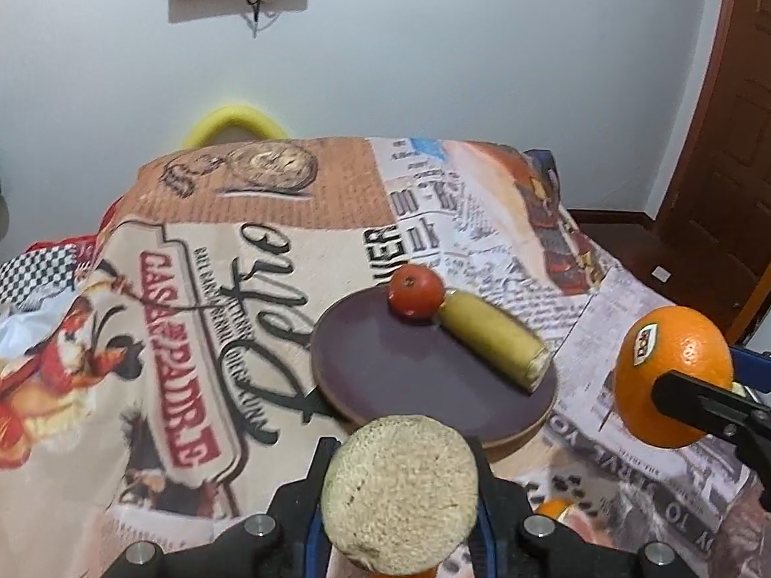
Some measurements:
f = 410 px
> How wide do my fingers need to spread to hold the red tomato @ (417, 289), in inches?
Approx. 1.9 in
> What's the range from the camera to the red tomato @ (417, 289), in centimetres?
Approx. 34.4 cm
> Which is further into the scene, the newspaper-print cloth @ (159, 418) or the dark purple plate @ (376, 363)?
The dark purple plate
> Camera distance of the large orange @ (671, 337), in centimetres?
Approx. 14.8 cm
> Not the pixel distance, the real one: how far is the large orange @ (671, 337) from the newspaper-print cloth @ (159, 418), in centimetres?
Approx. 30.8 cm
